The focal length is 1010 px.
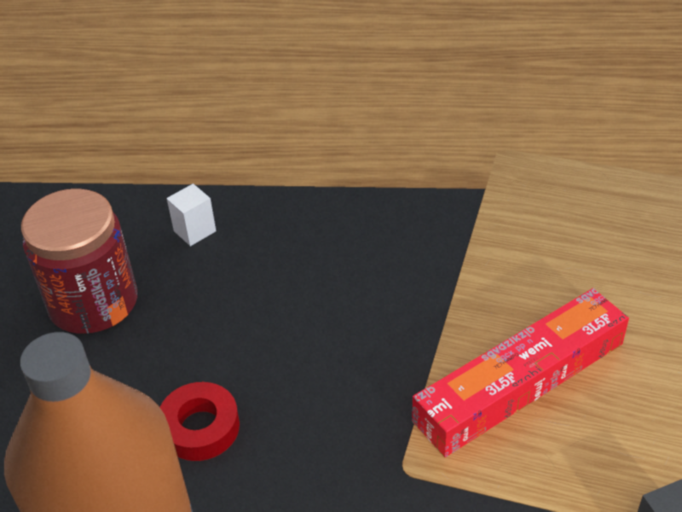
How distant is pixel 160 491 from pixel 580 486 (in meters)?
0.37

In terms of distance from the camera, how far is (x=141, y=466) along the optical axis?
517mm

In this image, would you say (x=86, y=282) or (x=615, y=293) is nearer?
(x=86, y=282)

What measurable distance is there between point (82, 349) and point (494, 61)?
2219mm

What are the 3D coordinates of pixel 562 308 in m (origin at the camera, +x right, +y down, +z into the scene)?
(0.187, 0.044, 0.854)

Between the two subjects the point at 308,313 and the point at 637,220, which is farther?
the point at 637,220

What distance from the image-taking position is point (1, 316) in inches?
36.35

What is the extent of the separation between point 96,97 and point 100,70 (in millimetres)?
118

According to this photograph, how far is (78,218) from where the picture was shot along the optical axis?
85.1cm

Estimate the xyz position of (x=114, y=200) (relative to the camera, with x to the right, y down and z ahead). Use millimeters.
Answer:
(-230, -57, 1029)

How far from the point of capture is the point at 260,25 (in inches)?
107.65

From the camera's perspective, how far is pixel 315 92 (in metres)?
2.51

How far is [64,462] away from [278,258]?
1.575 feet

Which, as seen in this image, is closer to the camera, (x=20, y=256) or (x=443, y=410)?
(x=443, y=410)

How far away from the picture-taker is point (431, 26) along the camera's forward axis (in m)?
2.70

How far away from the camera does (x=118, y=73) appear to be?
2601mm

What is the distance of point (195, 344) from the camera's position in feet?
2.92

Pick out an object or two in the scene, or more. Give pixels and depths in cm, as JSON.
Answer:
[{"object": "box", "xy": [517, 371], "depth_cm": 80.9}]
